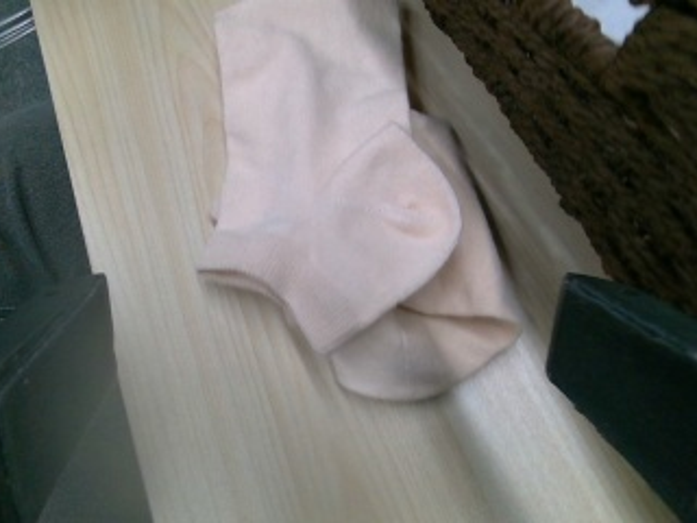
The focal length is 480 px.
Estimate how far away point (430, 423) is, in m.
0.158
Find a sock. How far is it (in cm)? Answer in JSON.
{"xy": [336, 232], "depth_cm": 16.1}
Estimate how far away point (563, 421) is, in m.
0.150
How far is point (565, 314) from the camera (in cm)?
8.7
